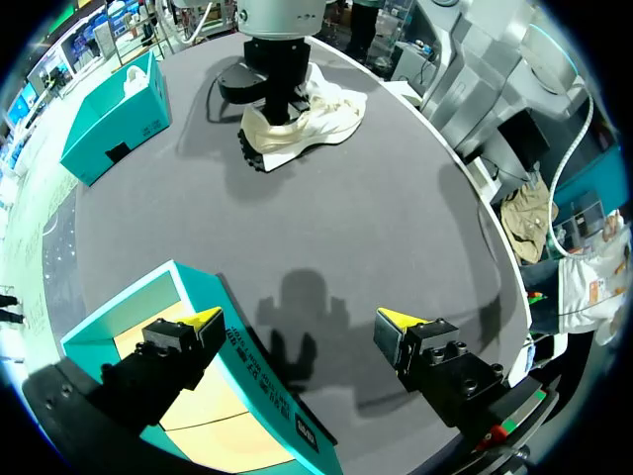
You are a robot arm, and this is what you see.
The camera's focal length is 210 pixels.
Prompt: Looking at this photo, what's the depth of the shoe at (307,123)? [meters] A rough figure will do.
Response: 0.30

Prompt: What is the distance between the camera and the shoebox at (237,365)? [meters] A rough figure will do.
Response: 0.17

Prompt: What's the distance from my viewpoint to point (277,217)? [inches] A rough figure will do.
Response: 13

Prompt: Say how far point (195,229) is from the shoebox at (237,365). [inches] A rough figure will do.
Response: 9

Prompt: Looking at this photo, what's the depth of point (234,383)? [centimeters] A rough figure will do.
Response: 14

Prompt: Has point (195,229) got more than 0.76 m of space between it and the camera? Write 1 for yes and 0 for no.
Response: 0

